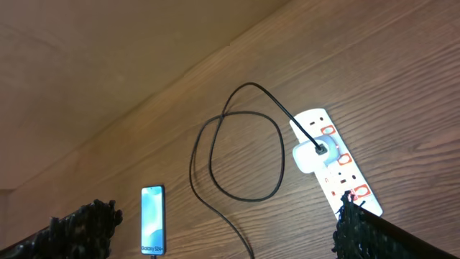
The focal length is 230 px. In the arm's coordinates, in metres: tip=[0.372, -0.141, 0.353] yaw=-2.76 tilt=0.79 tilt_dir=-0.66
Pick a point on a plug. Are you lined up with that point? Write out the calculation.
Plug: at (315, 152)
Where the gripper would land if lowered straight down: (323, 191)
Error right in the image ≈ 0.000 m
Error up in the image ≈ 0.060 m
Image right, in the arm's axes = (cos(yaw), sin(yaw)) = (cos(-2.76), sin(-2.76)) = (-0.928, -0.372)
Image up, in the arm's axes = (-sin(yaw), cos(yaw)) = (0.372, -0.928)
Move = error right × image right + error up × image up = 0.000 × (-0.928, -0.372) + 0.060 × (0.372, -0.928) = (0.022, -0.056) m
New position = tip + move = (0.372, -0.141) + (0.022, -0.056) = (0.394, -0.197) m
Distance to move = √(0.022² + (-0.056)²) = 0.060 m
Lined up (within 0.02 m)? 0.060 ≥ 0.02, so no
